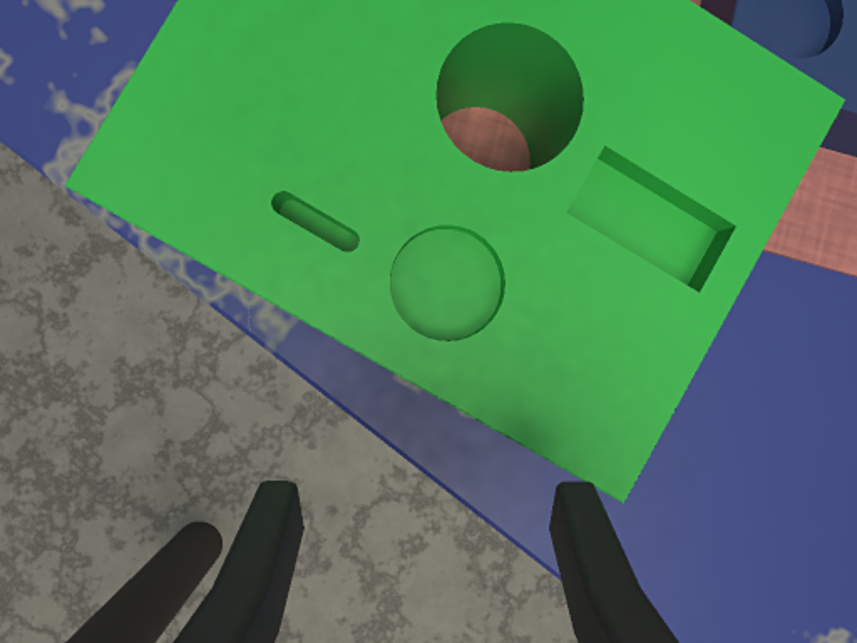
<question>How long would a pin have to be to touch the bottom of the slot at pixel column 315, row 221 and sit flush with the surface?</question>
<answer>1.0 cm.</answer>
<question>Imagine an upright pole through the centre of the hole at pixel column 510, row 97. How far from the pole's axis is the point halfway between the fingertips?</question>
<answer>10.2 cm.</answer>
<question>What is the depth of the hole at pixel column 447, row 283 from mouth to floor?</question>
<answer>0.6 cm.</answer>
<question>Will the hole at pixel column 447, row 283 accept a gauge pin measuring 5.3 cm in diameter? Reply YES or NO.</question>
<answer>NO.</answer>
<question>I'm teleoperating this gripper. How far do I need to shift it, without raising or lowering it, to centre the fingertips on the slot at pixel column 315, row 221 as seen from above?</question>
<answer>7.0 cm.</answer>
